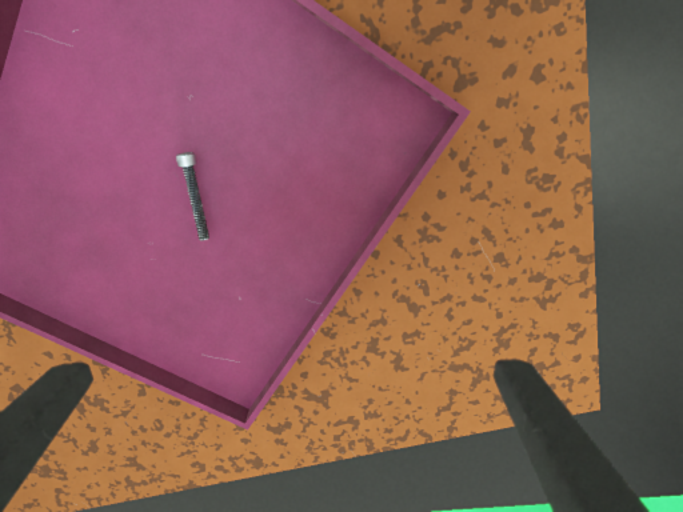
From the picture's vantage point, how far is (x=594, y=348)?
0.722 ft

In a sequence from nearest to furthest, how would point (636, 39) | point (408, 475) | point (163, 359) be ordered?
point (636, 39) → point (163, 359) → point (408, 475)

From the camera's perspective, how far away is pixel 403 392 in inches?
9.11

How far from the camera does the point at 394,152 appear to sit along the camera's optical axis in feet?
0.586

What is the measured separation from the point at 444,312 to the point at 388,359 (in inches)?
1.57

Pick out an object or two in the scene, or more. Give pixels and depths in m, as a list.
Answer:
- bolt (194,192): 0.180 m
- tray (263,172): 0.182 m

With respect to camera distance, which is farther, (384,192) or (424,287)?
(424,287)

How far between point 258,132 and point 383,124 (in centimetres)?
5.3

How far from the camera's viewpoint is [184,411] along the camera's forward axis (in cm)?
23.7

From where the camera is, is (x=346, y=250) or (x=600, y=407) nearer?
(x=346, y=250)

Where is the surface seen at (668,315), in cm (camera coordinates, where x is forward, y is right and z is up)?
(21.2, 16.8, -3.0)

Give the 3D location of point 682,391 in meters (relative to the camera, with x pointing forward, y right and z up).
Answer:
(0.231, 0.190, -0.075)

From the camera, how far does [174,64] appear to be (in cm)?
16.6

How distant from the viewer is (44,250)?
0.644 feet

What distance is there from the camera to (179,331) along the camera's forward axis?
21.3cm

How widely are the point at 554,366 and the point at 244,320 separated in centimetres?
16.7

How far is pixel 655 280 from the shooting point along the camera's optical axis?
0.672 ft

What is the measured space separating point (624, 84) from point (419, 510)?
0.263 m
